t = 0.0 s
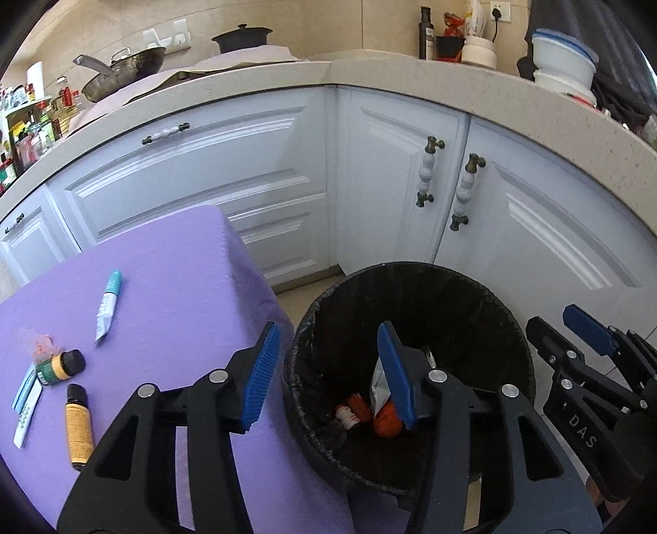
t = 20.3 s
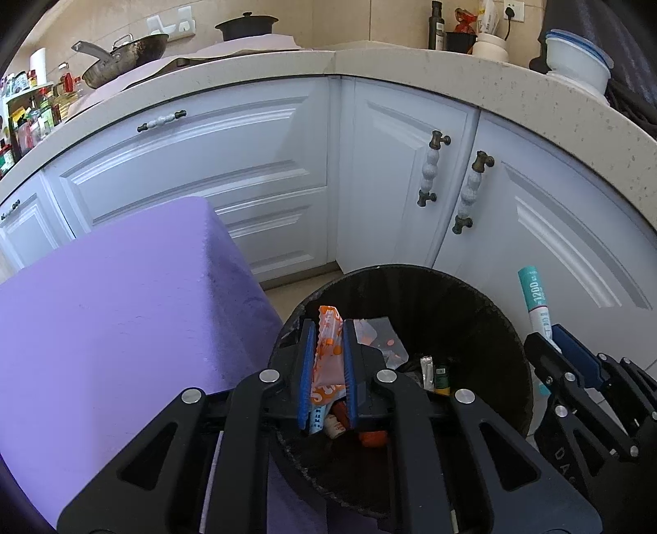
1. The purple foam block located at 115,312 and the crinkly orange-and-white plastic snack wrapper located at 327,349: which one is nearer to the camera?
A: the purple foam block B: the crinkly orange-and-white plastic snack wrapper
B
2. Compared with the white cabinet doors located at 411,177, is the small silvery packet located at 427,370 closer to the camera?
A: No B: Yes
B
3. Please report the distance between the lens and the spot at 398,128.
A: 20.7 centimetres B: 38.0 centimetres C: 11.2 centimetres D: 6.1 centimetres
B
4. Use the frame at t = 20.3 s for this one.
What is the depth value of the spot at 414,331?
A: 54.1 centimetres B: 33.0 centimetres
B
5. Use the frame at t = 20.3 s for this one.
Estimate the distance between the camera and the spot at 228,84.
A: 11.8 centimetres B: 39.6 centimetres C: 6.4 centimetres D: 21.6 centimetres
B
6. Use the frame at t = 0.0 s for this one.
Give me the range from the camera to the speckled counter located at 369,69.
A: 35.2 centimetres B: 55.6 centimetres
A
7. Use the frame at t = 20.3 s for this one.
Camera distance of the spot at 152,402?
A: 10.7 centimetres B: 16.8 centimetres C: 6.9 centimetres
A
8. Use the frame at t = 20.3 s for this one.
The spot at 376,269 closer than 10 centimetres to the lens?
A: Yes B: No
B
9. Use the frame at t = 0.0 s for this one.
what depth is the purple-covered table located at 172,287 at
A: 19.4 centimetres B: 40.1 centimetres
A
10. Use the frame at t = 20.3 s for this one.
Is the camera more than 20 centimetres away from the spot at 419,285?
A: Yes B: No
A
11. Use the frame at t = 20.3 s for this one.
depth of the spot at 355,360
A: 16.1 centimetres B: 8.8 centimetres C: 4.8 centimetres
B
